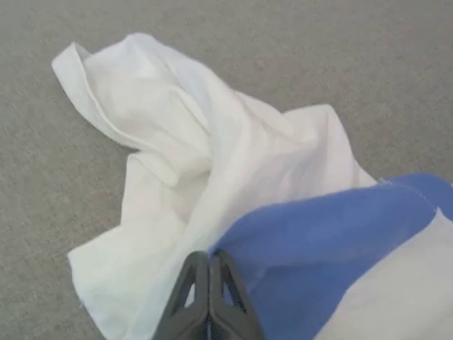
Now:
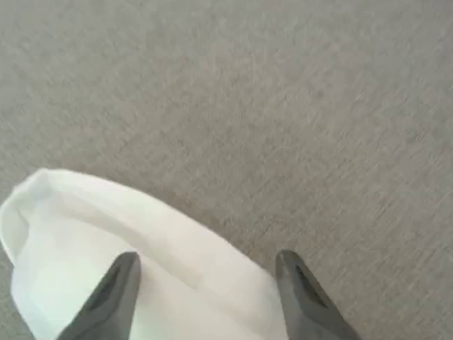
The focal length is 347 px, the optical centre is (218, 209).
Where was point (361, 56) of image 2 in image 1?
[277, 53]
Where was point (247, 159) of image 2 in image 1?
hidden
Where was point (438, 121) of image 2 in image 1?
[322, 95]
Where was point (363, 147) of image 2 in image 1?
[264, 98]
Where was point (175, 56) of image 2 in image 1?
[146, 32]
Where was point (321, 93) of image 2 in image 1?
[242, 66]
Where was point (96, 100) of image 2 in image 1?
[81, 45]
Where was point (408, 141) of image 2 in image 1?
[297, 101]
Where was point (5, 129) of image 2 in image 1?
[9, 51]
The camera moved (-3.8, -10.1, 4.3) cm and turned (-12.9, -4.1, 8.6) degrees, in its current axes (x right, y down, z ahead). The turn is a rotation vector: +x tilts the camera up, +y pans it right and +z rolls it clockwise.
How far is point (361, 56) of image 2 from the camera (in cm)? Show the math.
Same point in image 1: (277, 53)
Lens distortion: small
With the camera's turn undone = (277, 53) rotated by (12.9, 4.1, -8.6) degrees = (279, -67)
Disparity in y = -67 - 56 = -123 px
Pixels from centre = -67 - 209 = -276 px
Depth = (focal length * move down - pixels from centre * move ahead) / disparity = (347 * (-10.1) - (-276) * 4.3) / (-123) = (-3504.7 - (-1186.8)) / (-123) = -2317.9 / (-123) = 18.8 cm
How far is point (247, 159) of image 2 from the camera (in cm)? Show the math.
Same point in image 1: hidden, so can't triangulate
Depth: about 16.6 cm
